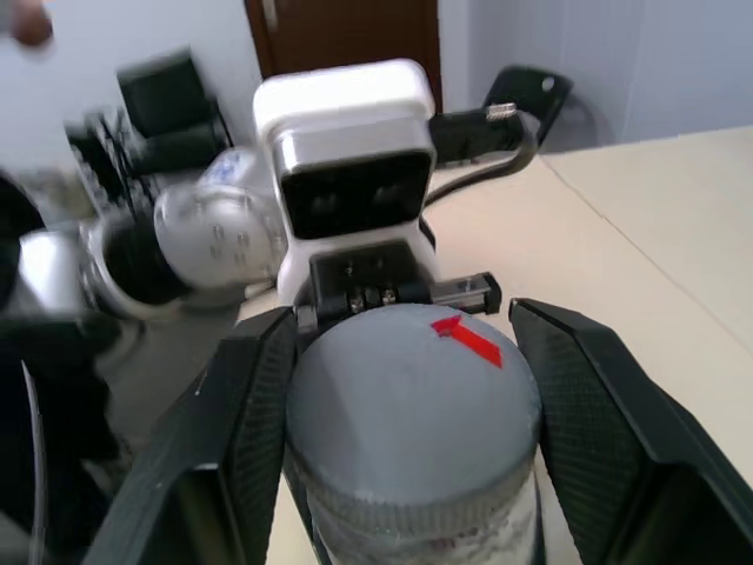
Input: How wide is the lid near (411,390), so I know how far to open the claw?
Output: around 0.044 m
